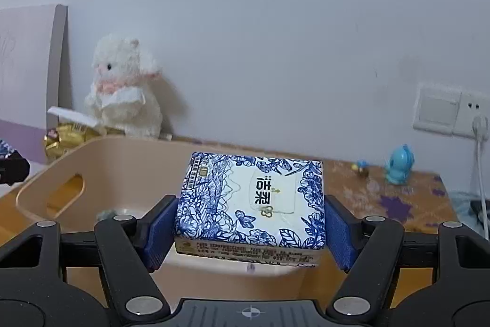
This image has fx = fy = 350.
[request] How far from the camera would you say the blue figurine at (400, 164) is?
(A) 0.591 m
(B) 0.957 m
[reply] A
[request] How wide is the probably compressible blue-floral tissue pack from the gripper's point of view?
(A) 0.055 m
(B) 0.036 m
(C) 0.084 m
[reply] A
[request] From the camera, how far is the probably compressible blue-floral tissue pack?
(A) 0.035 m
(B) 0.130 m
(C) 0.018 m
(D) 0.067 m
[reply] B
